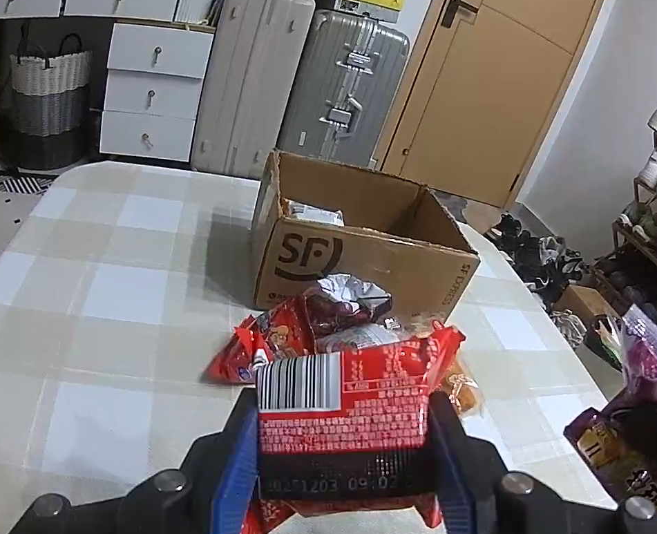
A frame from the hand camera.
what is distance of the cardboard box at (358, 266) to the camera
19.5 inches

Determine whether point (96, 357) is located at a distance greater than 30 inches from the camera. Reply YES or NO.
NO

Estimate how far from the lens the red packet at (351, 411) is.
4.3 inches

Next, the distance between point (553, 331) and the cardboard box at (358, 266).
14.9 inches

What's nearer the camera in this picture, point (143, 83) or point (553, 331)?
point (553, 331)

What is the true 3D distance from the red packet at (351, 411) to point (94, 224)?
21.4 inches

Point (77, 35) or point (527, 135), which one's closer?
point (77, 35)

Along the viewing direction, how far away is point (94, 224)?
20.7 inches

